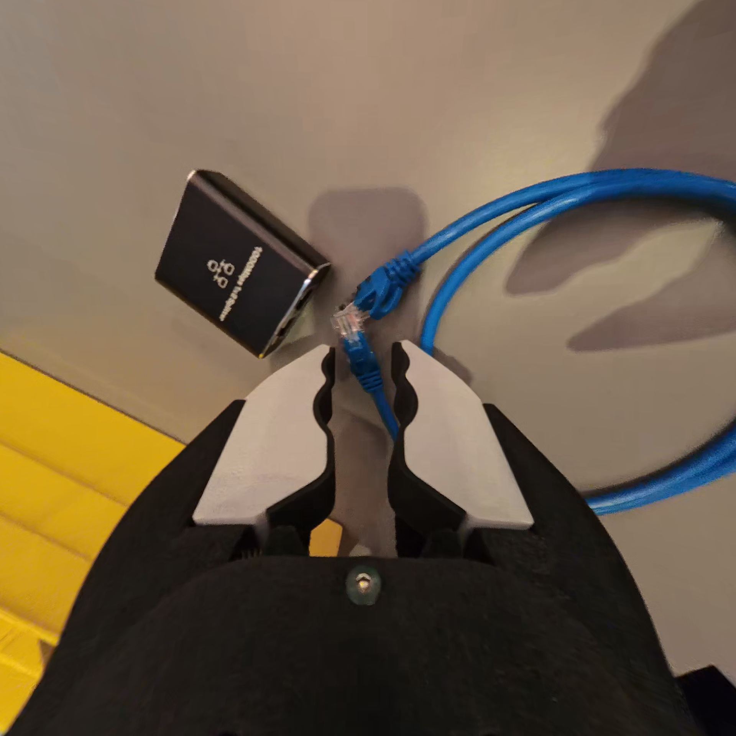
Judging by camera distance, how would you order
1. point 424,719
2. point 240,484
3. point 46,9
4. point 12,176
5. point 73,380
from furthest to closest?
point 73,380
point 12,176
point 46,9
point 240,484
point 424,719

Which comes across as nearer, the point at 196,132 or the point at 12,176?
the point at 196,132

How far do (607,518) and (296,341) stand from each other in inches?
7.31

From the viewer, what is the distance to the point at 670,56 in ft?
0.302

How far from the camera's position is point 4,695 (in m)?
0.210

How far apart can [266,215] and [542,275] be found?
11.3cm

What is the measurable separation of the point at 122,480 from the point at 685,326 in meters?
0.268

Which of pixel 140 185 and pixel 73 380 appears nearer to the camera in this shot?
pixel 140 185

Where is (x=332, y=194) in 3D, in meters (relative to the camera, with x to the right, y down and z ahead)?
(-0.014, -0.070, 0.125)

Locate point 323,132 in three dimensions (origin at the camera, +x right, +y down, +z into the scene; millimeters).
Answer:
(-17, -89, 117)

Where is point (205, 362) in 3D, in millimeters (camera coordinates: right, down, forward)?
(-91, -3, 173)

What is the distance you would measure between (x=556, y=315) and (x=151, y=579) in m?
0.148

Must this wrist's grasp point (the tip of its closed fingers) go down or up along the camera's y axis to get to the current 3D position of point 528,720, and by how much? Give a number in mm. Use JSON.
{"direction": "down", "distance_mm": 51}

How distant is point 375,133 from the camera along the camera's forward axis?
11.4cm

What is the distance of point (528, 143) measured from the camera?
0.107 m

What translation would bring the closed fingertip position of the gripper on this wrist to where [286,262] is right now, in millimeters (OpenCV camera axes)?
(-30, -32, -26)

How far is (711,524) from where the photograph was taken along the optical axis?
15.0 cm

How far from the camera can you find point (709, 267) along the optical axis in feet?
0.362

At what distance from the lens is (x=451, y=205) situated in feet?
0.389

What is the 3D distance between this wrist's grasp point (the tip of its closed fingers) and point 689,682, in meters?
0.448

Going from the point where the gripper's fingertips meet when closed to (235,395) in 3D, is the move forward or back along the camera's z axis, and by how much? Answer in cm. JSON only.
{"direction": "forward", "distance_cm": 3.5}

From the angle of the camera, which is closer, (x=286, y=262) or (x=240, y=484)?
(x=240, y=484)

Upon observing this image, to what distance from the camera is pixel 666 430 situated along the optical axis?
0.137m

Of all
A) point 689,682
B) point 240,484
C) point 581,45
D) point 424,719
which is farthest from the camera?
point 689,682

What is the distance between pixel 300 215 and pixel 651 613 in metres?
0.291

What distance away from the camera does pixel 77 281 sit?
167 millimetres

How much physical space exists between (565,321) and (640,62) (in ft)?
0.265
